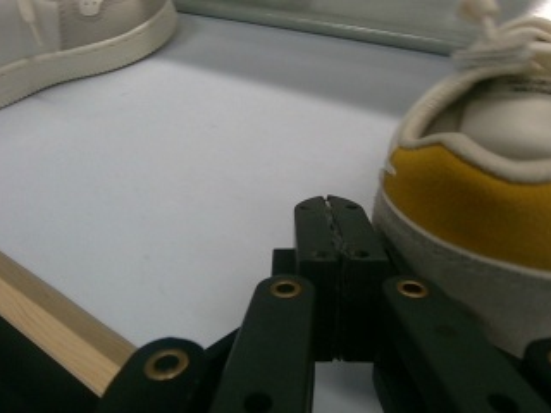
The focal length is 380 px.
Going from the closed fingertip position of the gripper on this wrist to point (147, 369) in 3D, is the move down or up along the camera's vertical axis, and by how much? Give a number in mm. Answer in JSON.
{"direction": "down", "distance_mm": 18}

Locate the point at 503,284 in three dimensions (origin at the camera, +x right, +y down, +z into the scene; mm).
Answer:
(46, 16, 73)

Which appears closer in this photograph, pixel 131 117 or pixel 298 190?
pixel 298 190

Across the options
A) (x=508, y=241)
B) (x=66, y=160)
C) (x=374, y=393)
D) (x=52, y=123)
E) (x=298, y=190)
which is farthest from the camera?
(x=52, y=123)

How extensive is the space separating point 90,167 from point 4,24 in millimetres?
100

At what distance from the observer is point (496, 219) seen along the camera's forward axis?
0.233 ft

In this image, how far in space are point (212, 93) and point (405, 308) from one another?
0.610 ft

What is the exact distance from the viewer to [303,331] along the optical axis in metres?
0.060

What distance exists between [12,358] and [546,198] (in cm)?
16.5

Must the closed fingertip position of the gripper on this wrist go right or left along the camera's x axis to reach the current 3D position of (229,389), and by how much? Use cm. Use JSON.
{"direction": "left", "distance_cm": 2.0}

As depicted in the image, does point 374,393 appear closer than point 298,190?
Yes

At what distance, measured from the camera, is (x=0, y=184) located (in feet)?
0.627

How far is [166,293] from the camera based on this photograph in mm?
138

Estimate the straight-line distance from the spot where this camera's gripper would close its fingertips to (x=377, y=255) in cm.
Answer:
3.6

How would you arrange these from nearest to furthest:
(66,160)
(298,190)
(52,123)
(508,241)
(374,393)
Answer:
(508,241)
(374,393)
(298,190)
(66,160)
(52,123)

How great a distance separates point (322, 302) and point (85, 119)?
0.646 ft

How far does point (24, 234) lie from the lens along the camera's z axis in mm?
167

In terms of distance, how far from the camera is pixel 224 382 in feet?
0.166

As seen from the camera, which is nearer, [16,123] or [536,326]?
[536,326]

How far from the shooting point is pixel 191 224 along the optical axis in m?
0.157

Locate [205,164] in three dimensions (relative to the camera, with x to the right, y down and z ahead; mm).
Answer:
(-33, -20, 180)

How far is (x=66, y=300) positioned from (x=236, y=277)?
0.064 meters

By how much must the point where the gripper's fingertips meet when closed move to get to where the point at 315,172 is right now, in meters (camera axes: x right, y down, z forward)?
(0.004, -0.021, 0.055)

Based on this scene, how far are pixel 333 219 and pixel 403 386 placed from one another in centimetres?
4.3

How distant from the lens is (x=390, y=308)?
0.214ft

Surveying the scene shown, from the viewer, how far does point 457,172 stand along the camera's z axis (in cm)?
7.5

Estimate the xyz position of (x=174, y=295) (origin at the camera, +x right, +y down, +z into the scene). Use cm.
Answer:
(-3.6, 3.2, 13.7)
